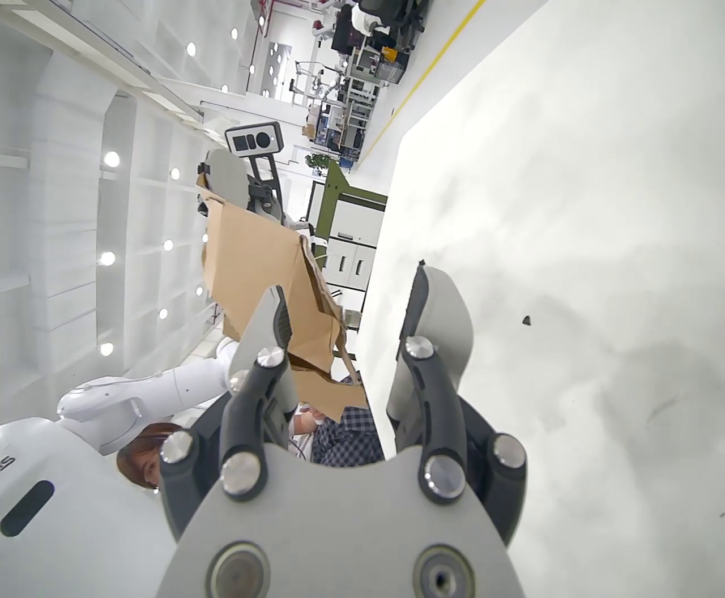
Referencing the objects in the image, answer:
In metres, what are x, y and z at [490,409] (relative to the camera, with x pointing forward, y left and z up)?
(0.213, -0.108, -0.101)

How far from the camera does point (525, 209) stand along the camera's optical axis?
21.4 centimetres

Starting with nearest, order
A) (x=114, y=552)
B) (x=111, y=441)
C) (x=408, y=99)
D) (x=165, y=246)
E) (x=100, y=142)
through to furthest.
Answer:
(x=114, y=552) < (x=111, y=441) < (x=408, y=99) < (x=100, y=142) < (x=165, y=246)

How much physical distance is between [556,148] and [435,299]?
185mm

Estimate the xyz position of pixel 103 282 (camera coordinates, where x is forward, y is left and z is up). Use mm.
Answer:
(3861, 3925, 53)

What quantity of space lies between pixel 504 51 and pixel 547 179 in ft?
0.624

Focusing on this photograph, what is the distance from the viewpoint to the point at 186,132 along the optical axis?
4658 mm

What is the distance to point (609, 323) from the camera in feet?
0.447

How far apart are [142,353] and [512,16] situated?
6.300 meters

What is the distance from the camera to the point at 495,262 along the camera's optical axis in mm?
241

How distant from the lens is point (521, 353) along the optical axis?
0.634 feet

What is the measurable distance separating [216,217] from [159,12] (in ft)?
18.690

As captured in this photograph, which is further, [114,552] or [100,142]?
[100,142]

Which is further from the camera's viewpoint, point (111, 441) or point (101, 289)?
point (101, 289)

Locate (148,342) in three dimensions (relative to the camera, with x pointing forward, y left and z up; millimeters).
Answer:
(4719, 3863, -1049)

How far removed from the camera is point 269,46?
4876 millimetres

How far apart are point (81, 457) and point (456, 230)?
0.583m

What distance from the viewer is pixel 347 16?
2434 mm

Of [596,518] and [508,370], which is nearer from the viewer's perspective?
[596,518]

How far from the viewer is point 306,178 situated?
5.680m

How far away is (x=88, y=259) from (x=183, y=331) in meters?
2.357

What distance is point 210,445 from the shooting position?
0.066 metres

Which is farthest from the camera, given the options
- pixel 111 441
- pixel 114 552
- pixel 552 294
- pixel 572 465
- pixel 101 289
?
pixel 101 289
